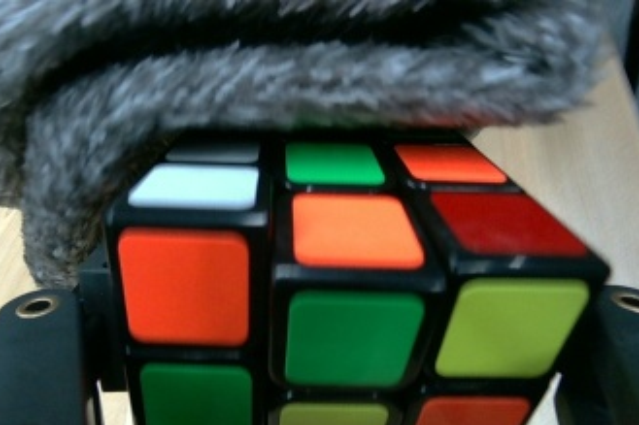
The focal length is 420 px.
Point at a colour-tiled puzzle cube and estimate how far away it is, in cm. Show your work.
Pixel: (346, 328)
Edges: (119, 299), (593, 296)
Size in the image = √((593 - 119)² + (299 - 296)²) = 474 px
Real size ≈ 6.6 cm
Depth = focal length · real size / size in the image = 420 · 6.6 / 474 = 5.8 cm
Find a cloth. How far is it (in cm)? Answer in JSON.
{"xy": [259, 66], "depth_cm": 8.1}
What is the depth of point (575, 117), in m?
0.227
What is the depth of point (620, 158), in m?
0.207
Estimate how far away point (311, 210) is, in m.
0.065
